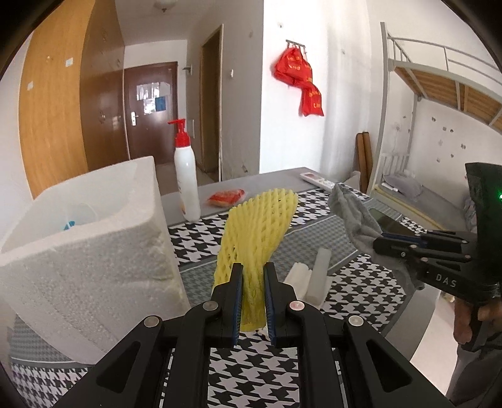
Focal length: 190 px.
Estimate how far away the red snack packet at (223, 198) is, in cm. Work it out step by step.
Actual size ≈ 8.4 cm
Edge pixels: (206, 201), (243, 196)
Size in the image = √((243 - 206)² + (201 - 196)²) = 37 px
Depth = focal length × actual size / size in the image = 190 × 8.4 / 37 = 43.1 cm
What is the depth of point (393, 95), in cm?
142.4
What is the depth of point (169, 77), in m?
2.624
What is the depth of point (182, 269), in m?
0.270
